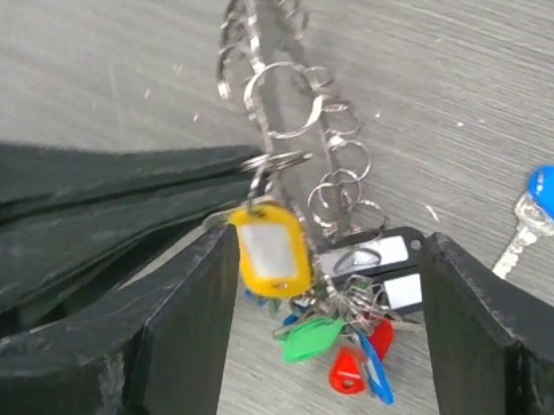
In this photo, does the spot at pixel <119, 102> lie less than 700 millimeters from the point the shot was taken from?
Yes.
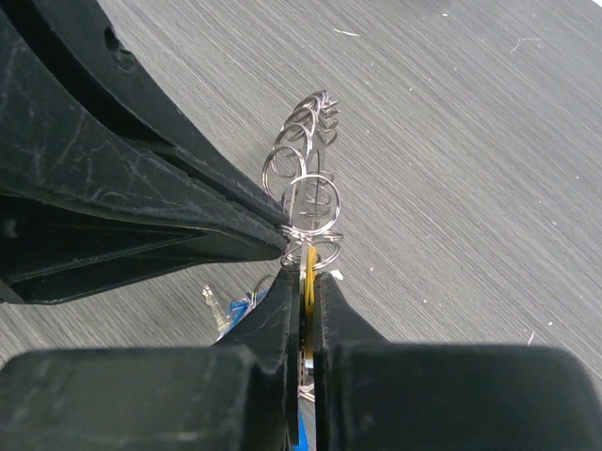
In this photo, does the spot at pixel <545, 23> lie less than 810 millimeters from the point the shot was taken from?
Yes.
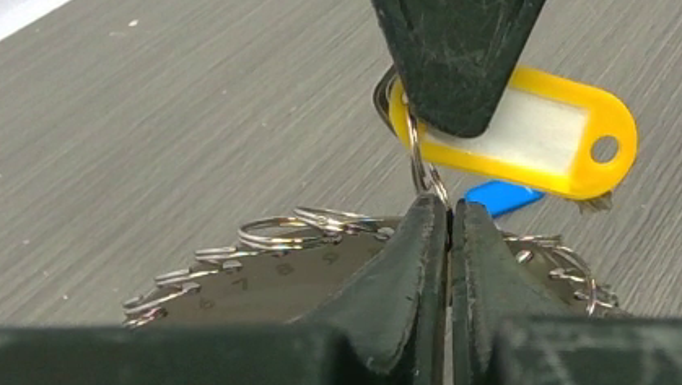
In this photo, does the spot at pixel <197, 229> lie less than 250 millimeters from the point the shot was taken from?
No.
